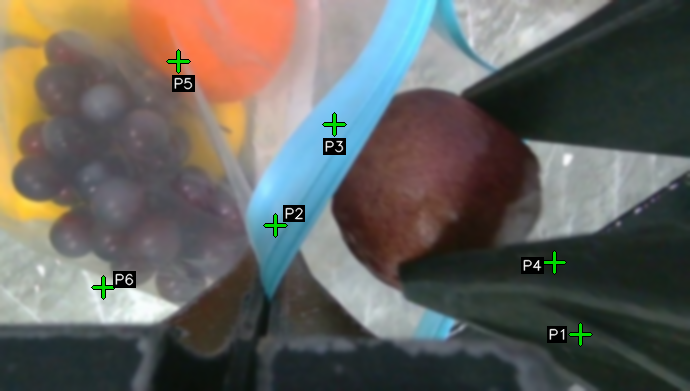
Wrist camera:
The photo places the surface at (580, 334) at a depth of 0.098m.
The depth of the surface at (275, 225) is 0.095m.
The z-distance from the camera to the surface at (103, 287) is 0.314m.
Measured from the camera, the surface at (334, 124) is 0.102m away.
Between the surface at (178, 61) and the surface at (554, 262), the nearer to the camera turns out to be the surface at (554, 262).
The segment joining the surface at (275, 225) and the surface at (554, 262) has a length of 0.050m.
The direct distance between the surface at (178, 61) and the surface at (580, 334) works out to 0.214m.
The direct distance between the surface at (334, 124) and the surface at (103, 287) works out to 0.275m.
